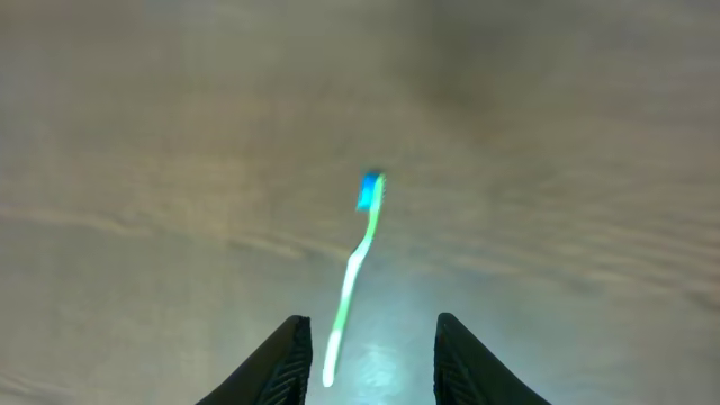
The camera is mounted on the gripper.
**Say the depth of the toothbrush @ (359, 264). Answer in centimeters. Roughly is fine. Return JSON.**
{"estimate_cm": 31}

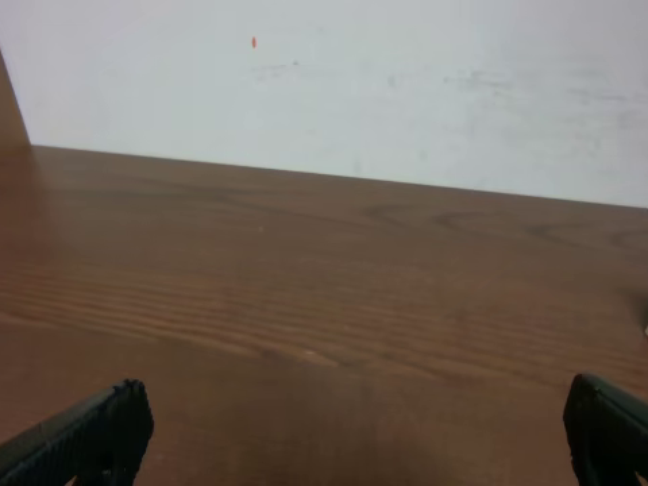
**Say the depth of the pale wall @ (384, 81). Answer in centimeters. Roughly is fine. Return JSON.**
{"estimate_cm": 56}

